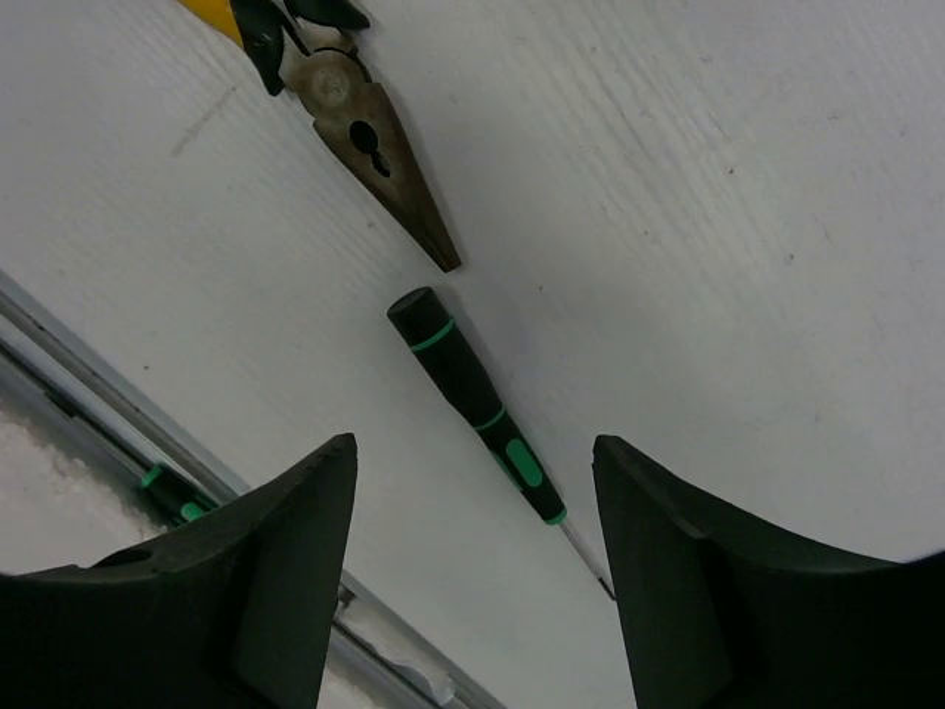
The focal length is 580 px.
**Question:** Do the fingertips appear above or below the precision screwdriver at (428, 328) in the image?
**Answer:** below

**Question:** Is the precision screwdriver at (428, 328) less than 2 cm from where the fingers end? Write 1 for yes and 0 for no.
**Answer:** 0

